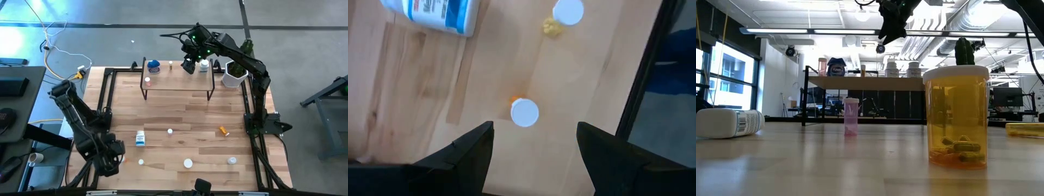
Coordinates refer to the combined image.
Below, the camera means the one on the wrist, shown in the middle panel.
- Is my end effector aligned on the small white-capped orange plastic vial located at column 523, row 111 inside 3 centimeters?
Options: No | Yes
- Yes
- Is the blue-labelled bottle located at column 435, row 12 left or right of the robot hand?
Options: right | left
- left
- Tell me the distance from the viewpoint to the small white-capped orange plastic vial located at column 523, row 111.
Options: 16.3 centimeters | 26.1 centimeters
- 16.3 centimeters
